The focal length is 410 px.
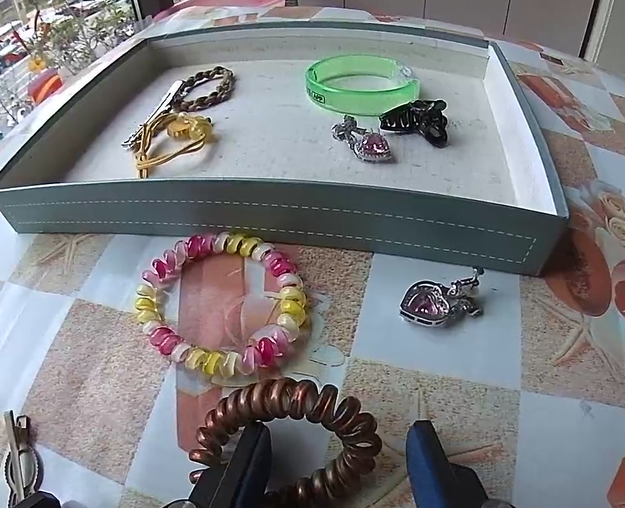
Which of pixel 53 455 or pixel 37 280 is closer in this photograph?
pixel 53 455

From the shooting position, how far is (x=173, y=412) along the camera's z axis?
128mm

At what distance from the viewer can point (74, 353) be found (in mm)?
146

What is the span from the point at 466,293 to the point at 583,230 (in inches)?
3.61

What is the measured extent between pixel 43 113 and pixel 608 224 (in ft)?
1.429

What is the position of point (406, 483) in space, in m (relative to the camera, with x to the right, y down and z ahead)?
(0.029, 0.069, 0.108)

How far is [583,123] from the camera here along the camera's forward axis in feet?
0.826

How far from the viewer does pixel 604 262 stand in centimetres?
16.2

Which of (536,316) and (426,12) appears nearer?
(536,316)

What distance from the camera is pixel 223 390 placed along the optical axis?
0.435 ft

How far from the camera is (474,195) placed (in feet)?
0.616

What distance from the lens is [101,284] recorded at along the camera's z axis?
0.556 feet

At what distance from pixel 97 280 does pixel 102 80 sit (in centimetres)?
18.9

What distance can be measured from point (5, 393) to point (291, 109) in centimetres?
22.0

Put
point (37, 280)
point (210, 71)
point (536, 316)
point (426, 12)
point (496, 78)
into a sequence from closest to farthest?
point (536, 316) < point (37, 280) < point (496, 78) < point (210, 71) < point (426, 12)

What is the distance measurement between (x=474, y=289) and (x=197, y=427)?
0.112 metres

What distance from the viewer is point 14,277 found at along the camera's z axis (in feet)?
0.590

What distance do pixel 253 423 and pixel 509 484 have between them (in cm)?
8.5

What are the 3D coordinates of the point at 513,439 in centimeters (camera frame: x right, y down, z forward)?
(6.8, 6.0, 11.3)

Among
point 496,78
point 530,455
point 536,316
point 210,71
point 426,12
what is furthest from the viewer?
point 426,12

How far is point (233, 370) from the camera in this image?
0.129m

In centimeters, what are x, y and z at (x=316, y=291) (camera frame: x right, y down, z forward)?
(0.2, 1.5, 15.8)

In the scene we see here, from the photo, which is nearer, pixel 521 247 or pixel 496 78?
pixel 521 247
